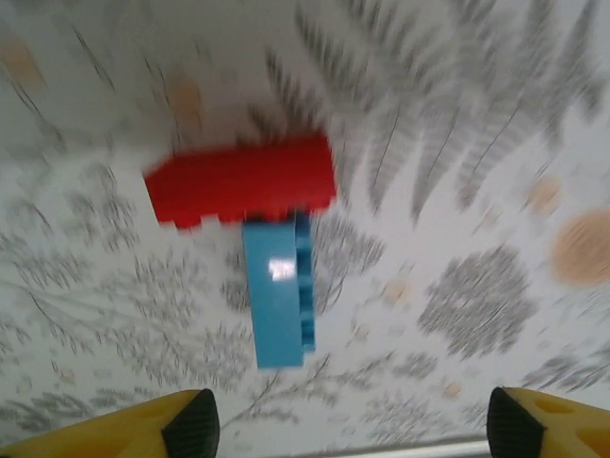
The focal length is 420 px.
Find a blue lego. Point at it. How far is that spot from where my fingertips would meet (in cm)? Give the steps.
Where the fingertips would meet: pixel (352, 408), depth ≈ 9.4 cm
Blue lego: pixel (278, 249), depth ≈ 15.1 cm
Forward = object depth − fingertip depth = 15.1 − 9.4 = 5.7 cm
Right of the fingertips ≈ -2.6 cm
Down from the fingertips ≈ -3.7 cm
Distance = √(forward² + right² + down²) = √(5.7² + (-2.6)² + (-3.7)²) = 7.3 cm
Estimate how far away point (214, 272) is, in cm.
18.7
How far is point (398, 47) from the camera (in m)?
0.155
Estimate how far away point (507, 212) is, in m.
0.186
